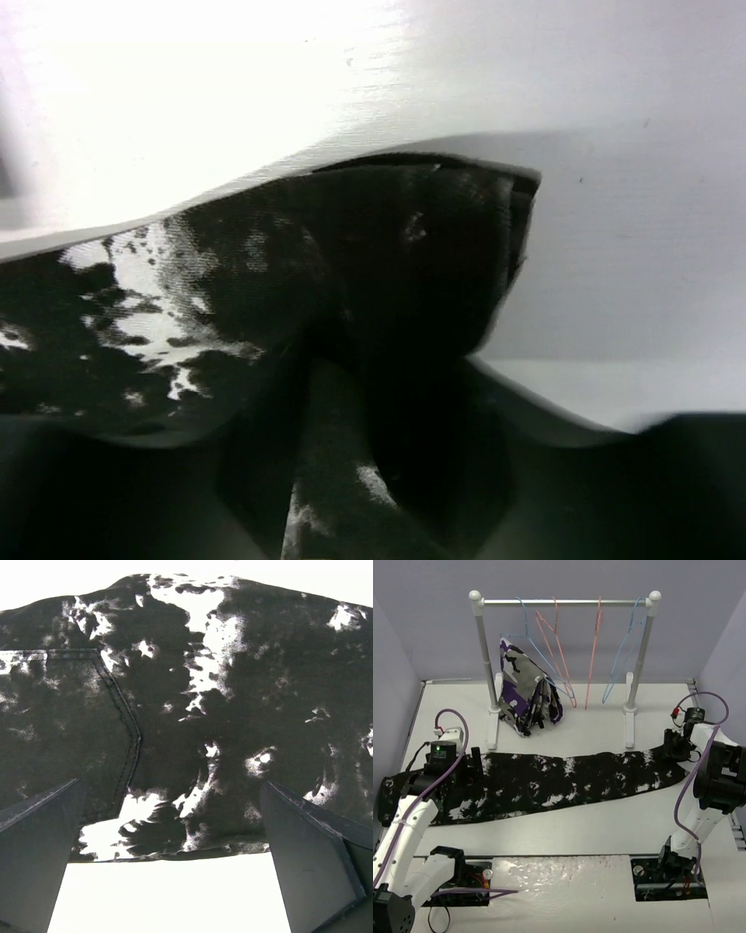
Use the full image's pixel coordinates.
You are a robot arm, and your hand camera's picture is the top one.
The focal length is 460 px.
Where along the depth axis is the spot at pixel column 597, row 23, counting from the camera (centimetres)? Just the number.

10.4

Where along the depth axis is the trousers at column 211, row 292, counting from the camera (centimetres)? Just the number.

13.5

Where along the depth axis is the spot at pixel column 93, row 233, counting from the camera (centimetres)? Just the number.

14.6

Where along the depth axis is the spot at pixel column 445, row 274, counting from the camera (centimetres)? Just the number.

12.1

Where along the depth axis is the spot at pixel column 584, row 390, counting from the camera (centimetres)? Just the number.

15.3

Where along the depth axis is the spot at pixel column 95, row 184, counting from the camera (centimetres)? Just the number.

13.7

